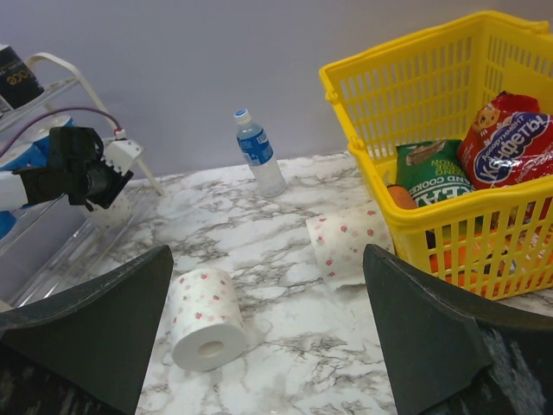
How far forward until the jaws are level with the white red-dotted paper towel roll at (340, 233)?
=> 21.8 cm
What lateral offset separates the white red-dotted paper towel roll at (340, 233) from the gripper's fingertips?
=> right by 10.1 cm
